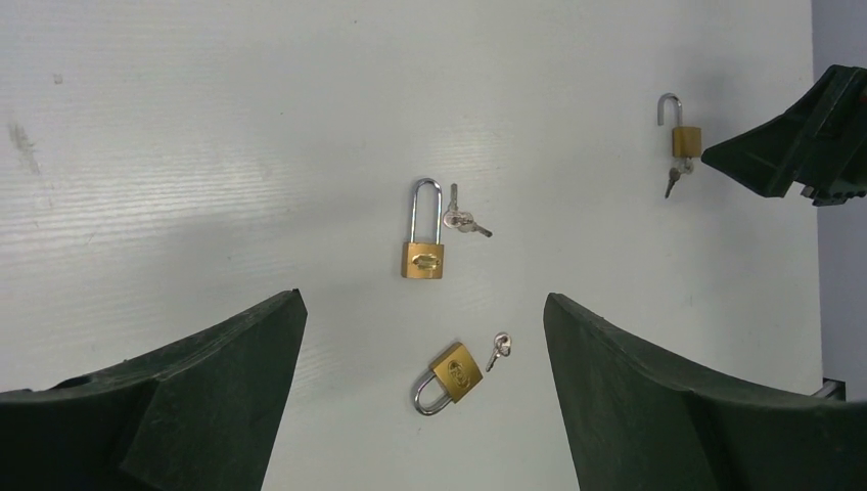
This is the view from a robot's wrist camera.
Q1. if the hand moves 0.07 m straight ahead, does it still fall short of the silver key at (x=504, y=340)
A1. Yep.

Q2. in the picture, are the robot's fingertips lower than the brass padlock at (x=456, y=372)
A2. Nope.

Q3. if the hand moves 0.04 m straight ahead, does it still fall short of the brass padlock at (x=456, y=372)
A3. Yep.

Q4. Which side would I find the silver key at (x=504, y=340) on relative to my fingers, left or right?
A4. Right.

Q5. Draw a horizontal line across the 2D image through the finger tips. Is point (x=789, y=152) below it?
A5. Nope.

